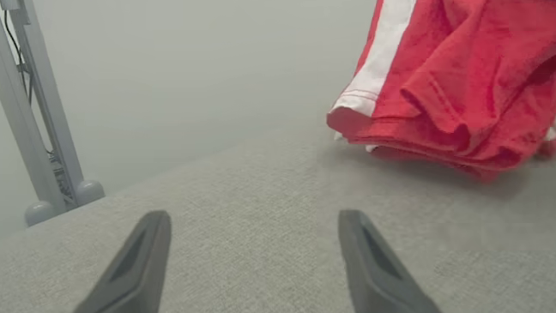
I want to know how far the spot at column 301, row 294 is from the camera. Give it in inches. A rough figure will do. About 8 inches from the camera.
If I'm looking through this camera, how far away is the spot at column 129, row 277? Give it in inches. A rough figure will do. Around 3 inches.
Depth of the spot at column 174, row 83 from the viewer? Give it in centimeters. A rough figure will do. Depth: 67 centimeters.
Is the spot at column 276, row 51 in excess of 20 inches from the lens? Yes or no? Yes
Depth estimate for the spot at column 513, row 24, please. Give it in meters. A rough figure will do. The spot at column 513, row 24 sits about 0.27 meters away.
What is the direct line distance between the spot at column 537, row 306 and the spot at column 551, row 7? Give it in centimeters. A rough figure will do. 18 centimeters or so.
